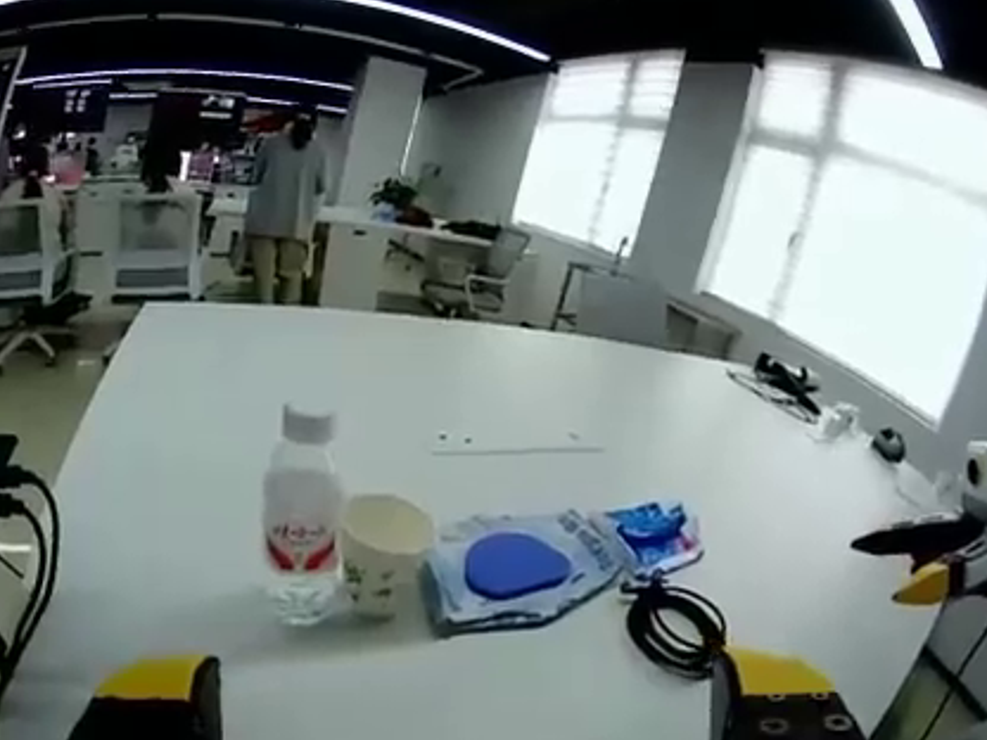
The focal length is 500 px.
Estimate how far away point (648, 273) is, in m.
3.16
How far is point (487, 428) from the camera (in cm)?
72.1
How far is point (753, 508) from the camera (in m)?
0.70
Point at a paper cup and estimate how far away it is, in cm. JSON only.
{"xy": [385, 530], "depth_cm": 35.4}
